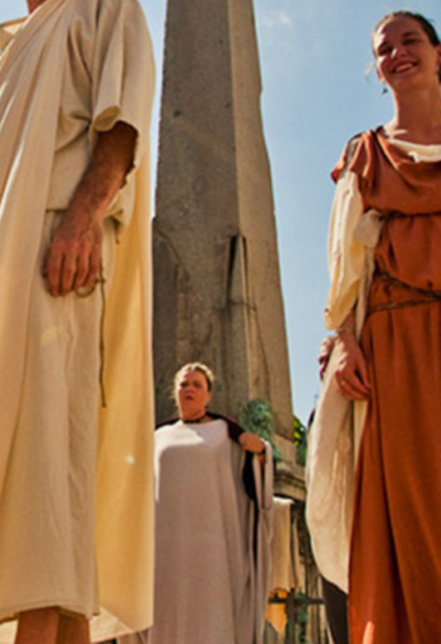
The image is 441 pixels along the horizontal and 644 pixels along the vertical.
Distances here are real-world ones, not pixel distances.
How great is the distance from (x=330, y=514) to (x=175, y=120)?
6.75 metres

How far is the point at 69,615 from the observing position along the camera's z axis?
8.05 feet

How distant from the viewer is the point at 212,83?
962 centimetres

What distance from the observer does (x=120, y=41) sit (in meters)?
2.64

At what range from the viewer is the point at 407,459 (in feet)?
10.2

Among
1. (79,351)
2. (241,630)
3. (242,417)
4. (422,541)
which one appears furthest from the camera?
(242,417)

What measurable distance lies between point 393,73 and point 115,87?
137 centimetres

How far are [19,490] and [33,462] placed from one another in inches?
2.4

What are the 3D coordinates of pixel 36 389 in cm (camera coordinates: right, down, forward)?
(-38, 14, 226)

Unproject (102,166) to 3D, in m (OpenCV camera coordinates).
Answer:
(-0.27, -0.36, 2.51)

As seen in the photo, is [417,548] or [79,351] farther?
[417,548]

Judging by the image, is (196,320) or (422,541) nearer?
(422,541)

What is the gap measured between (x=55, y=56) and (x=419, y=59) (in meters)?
1.44

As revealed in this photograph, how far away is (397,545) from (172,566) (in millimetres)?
3588

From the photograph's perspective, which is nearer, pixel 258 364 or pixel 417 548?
pixel 417 548

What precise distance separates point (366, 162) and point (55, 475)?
1.76m

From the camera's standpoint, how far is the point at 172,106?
974cm

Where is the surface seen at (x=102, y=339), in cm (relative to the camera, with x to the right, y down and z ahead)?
(-27, 4, 248)

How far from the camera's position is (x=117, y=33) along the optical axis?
2.66 metres

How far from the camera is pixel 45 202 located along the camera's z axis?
2.45 meters

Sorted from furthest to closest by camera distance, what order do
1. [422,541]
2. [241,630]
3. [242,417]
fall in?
[242,417], [241,630], [422,541]

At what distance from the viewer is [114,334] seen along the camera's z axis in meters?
2.74

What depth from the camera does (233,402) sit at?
882cm
